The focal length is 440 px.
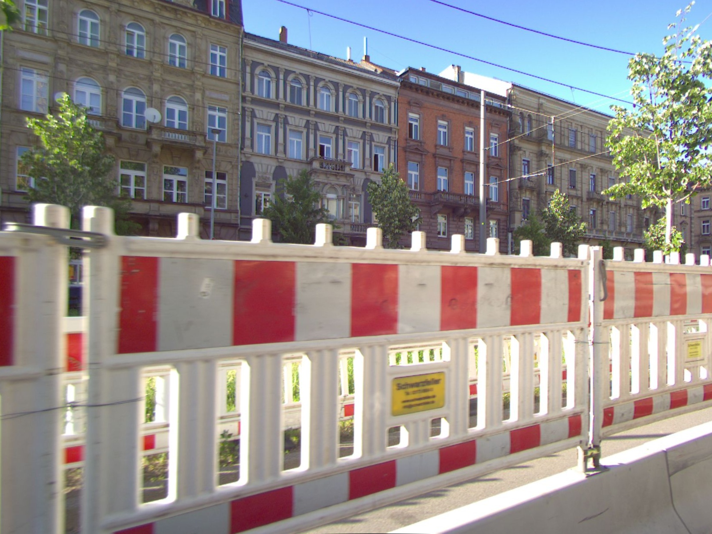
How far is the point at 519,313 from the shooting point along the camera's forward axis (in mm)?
2003

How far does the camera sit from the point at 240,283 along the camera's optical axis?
2848cm

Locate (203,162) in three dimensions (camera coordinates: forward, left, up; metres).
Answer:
(27.69, 9.42, 6.23)

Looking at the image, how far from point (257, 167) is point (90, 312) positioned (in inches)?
773

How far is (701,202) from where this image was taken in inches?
2552

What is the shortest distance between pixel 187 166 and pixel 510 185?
27428mm

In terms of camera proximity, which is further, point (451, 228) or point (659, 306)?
point (451, 228)

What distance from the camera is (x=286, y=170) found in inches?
1183

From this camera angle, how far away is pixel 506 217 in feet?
130

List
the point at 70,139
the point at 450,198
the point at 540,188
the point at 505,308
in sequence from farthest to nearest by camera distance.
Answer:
the point at 540,188, the point at 450,198, the point at 70,139, the point at 505,308

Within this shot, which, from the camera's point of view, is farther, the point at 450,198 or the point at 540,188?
the point at 540,188

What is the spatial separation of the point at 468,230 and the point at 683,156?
1195 inches

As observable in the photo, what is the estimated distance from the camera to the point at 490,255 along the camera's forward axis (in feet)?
134

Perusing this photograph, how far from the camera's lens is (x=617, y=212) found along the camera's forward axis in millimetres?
47791

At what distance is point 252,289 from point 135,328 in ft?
85.0

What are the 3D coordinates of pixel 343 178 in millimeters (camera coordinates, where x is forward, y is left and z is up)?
(30746, 866, 5959)

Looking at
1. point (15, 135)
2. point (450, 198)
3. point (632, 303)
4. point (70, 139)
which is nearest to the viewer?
point (632, 303)

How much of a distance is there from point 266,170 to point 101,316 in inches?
787

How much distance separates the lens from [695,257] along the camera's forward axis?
6500 centimetres

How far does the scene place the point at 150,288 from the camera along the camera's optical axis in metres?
26.0

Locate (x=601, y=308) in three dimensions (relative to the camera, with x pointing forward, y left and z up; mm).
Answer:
(2300, -1329, -216)

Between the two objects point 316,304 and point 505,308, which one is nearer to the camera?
point 505,308

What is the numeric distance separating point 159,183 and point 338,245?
39.1ft
